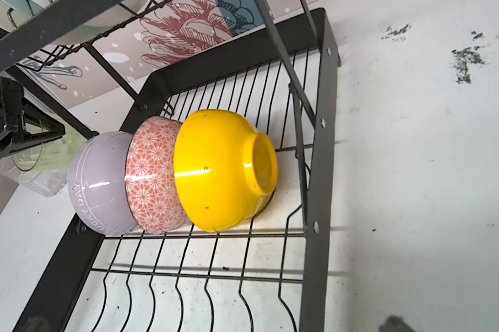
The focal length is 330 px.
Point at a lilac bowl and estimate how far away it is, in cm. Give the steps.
Location: (97, 169)
Opposite edges: (99, 135), (104, 234)
Size in pixels = sqrt((104 - 99)^2 + (234 - 135)^2) = 99 px
Real size ≈ 10.1 cm
Depth = focal length * real size / size in pixels = 330 * 10.1 / 99 = 33.7 cm
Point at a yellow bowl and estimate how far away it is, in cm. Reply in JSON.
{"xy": [225, 155], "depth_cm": 26.8}
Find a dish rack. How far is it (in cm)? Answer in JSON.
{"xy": [185, 316], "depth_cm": 30.7}
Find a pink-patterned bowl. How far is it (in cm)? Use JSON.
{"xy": [156, 208], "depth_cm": 30.0}
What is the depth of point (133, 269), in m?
0.38
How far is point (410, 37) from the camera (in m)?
0.37
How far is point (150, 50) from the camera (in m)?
0.72
